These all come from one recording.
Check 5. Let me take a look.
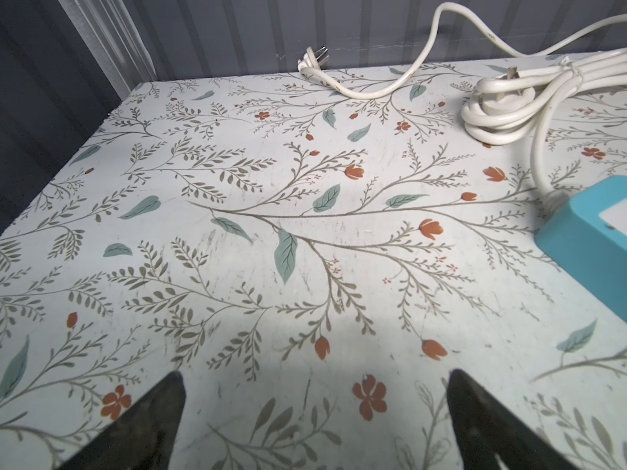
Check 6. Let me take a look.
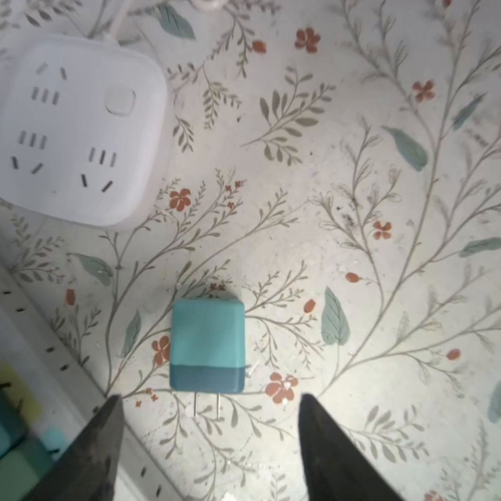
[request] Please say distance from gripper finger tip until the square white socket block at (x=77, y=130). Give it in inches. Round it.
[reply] approximately 6 inches
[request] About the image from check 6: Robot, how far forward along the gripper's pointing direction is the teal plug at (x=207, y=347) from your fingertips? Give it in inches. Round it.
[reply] approximately 2 inches
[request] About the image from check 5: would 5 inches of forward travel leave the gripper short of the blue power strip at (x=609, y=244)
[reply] no
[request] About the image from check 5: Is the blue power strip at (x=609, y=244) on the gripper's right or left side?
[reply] right
